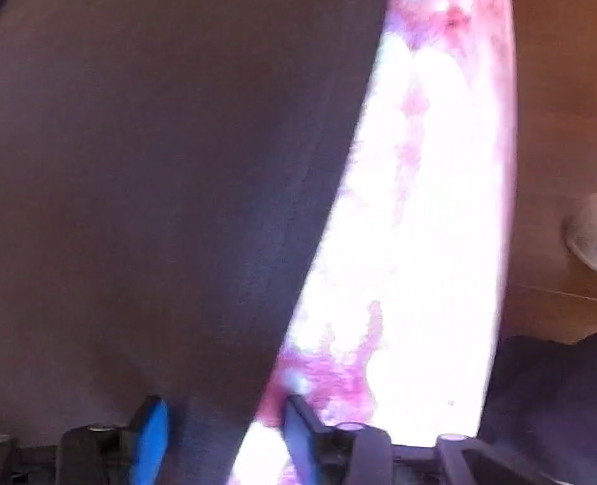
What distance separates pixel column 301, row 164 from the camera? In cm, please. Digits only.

18.1

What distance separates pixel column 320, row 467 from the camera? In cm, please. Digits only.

9.6

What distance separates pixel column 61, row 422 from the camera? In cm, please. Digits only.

18.0

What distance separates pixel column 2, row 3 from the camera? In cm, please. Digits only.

33.8

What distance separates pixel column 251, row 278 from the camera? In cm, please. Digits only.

17.3

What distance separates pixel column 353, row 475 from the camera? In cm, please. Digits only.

7.9

